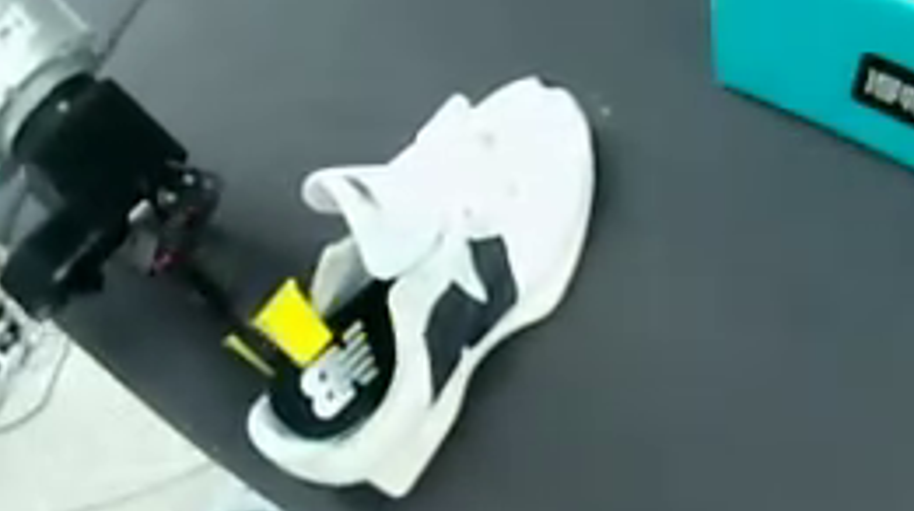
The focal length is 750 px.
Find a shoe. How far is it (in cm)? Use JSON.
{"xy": [446, 246], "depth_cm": 40.6}
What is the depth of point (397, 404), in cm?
40.8
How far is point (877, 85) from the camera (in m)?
0.364
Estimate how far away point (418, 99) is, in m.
0.548
